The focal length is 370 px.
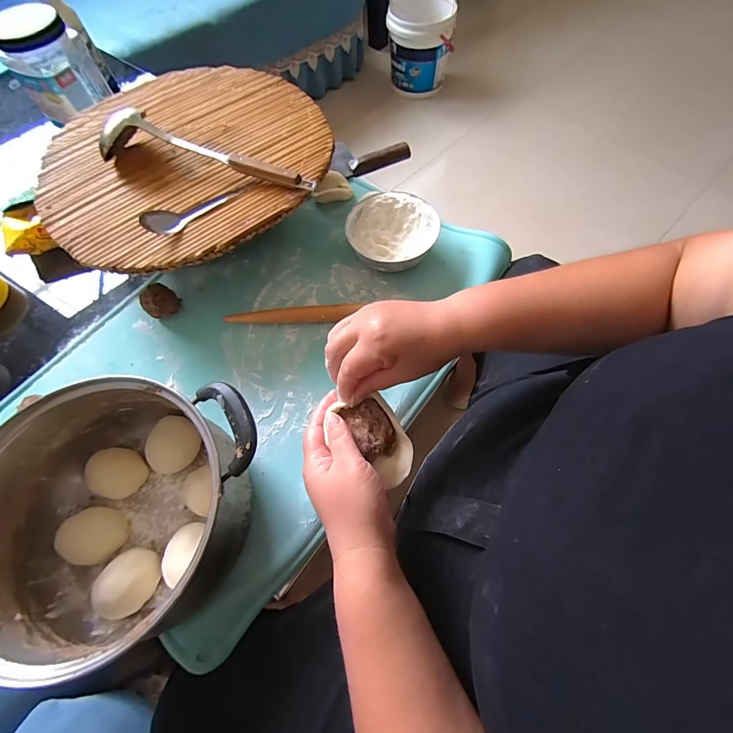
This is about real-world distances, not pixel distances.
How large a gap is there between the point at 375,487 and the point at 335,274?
16.77 inches

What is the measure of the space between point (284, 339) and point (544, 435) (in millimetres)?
418

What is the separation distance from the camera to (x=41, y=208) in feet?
1.784

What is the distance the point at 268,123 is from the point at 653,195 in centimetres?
133.0

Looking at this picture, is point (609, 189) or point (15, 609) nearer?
point (15, 609)

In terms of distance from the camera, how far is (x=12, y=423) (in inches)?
14.31

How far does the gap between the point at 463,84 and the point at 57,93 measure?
1545 millimetres

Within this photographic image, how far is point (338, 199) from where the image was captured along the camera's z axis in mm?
672

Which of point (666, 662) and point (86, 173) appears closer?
point (666, 662)

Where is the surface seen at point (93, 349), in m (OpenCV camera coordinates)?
(-0.429, -0.027, 0.578)

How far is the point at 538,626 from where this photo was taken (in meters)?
0.160

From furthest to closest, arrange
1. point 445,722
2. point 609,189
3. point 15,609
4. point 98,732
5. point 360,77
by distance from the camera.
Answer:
point 360,77 → point 609,189 → point 98,732 → point 15,609 → point 445,722

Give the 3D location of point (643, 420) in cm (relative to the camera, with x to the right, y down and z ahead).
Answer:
(13.7, 2.7, 18.2)

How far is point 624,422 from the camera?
0.618 feet

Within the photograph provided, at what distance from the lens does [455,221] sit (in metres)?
1.347

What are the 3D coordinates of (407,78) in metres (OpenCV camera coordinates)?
(0.173, -1.211, 1.545)

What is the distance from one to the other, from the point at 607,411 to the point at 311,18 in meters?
1.842

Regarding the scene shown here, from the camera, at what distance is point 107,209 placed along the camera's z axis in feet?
1.739

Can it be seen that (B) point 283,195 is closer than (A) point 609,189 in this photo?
Yes

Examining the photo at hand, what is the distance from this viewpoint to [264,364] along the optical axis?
552 mm

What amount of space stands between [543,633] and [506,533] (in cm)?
5.6

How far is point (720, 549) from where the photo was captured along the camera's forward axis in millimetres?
138

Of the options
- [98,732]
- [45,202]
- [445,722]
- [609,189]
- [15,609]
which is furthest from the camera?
[609,189]
